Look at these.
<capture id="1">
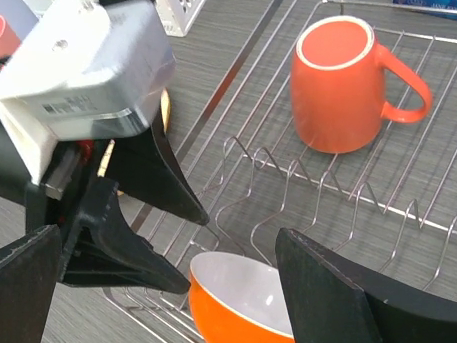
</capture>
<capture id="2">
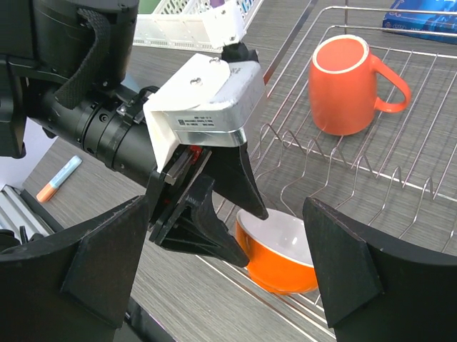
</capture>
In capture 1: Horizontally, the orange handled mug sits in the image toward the right.
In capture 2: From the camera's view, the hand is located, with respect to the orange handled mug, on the left.
